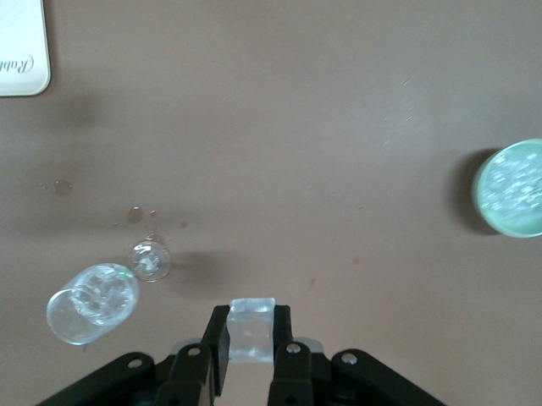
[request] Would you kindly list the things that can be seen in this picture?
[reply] In view are a black gripper, a clear block, other clear glassy pieces, drops of liquid, a pale green round container and part of a white object with lettering.
[request] The spot at pixel (179, 387) is it farther from camera than the ice cube at (252, 330)? Yes or no?
[reply] no
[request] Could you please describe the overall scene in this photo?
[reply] A black gripper reaches in from the bottom of the view over a plain greyish-beige surface, holding a clear, block-shaped piece between its fingers. Clear, glassy pieces and a few drops of liquid lie on the left, with part of a white object in the upper left corner. A pale green round container with clear, shiny contents sits at the right edge.
[request] How far would I have to move to get from the spot at pixel (477, 152) to the ice cube at (252, 330) in a straight line? Answer in cm. Roughly is fine.
[reply] 50 cm
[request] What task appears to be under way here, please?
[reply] The gripper seems to be picking up clear, ice-like pieces, perhaps to move them to or from a container.
[request] distance from camera to the spot at pixel (312, 113)? Answer in cm. Roughly is fine.
[reply] 50 cm
